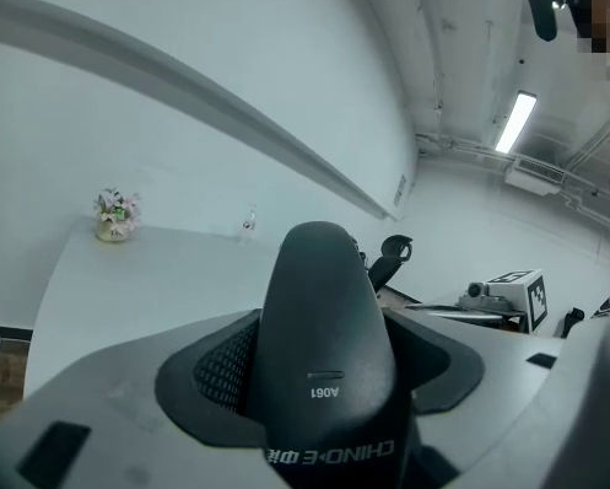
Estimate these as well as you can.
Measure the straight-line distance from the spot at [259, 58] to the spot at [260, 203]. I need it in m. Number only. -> 0.863
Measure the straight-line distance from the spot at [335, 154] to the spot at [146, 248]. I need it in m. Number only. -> 1.354
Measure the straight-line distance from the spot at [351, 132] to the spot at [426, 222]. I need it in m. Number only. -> 2.794
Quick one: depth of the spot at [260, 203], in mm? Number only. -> 1229
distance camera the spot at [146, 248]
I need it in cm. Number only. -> 60.5
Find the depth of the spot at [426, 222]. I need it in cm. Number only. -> 323.0
